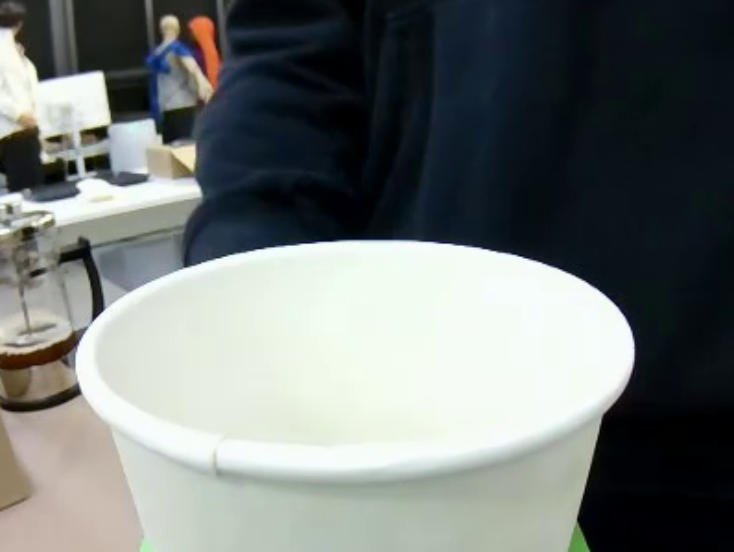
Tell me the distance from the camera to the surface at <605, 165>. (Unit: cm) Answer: about 26 centimetres
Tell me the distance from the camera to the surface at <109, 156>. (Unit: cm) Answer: about 493 centimetres
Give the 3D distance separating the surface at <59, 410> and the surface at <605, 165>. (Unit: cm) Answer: about 50 centimetres
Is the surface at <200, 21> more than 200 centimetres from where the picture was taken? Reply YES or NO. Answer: YES
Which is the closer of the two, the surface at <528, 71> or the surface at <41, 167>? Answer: the surface at <528, 71>
